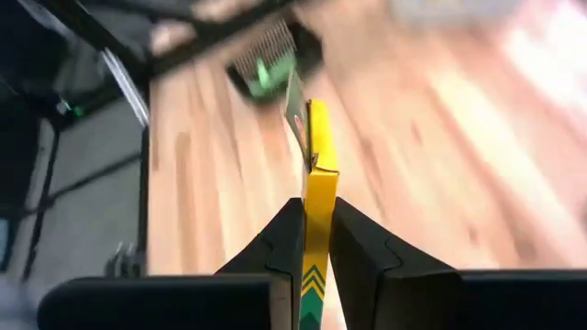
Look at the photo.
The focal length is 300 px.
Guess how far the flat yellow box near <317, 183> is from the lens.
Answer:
It's roughly 0.089 metres from the lens.
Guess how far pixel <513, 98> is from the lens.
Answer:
It's roughly 0.369 metres from the lens.
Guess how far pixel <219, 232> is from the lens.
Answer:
It's roughly 0.446 metres from the lens.
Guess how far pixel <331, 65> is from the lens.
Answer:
It's roughly 0.502 metres from the lens.
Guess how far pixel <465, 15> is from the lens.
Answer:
It's roughly 0.423 metres from the lens.
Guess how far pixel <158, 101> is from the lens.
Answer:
It's roughly 0.643 metres from the lens.
